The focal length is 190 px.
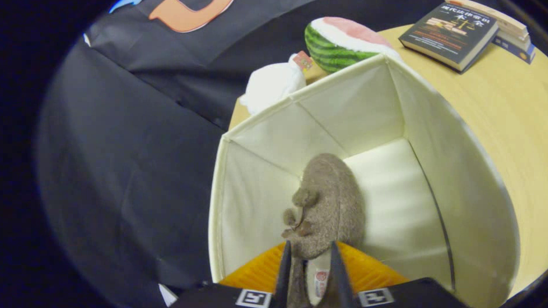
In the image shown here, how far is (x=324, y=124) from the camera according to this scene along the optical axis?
0.191 m

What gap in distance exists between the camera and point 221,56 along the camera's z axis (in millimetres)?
604

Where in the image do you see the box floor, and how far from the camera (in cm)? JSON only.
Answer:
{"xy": [398, 198], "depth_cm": 18.0}

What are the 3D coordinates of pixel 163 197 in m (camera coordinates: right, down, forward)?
(-0.509, 0.210, 0.712)

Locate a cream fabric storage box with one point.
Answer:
(462, 181)

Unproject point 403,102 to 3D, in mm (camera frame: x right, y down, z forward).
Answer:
(121, -60, 142)

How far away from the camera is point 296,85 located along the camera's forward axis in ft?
1.077

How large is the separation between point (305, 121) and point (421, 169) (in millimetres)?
155

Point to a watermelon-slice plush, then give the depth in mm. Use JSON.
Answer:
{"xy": [345, 41], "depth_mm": 246}

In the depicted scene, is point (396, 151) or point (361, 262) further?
point (396, 151)

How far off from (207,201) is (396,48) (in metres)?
1.012

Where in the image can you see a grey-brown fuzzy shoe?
(328, 204)

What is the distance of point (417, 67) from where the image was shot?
0.870ft

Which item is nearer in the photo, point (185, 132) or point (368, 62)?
point (368, 62)

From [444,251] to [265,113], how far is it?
0.259 metres

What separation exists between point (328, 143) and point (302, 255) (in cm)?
14.7

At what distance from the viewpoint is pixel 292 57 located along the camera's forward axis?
1.182ft

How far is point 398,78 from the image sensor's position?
0.119m

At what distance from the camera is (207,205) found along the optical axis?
0.863 m

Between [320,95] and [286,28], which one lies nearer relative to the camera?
[320,95]

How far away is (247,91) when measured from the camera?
408mm
